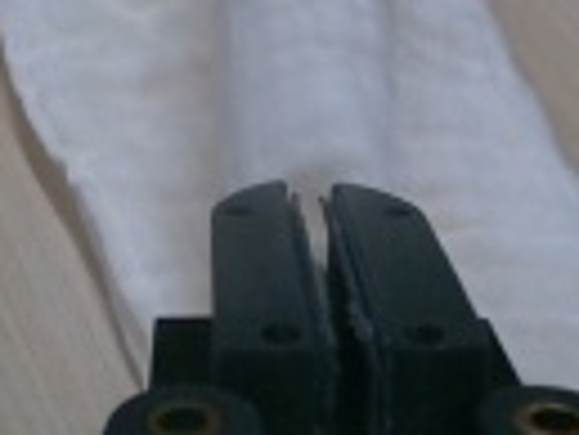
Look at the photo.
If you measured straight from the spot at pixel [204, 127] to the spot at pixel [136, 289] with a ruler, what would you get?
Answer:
That's roughly 1.4 inches.
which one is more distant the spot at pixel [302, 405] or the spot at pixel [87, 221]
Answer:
It's the spot at pixel [87, 221].
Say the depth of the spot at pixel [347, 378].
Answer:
Looks like 3.4 inches.
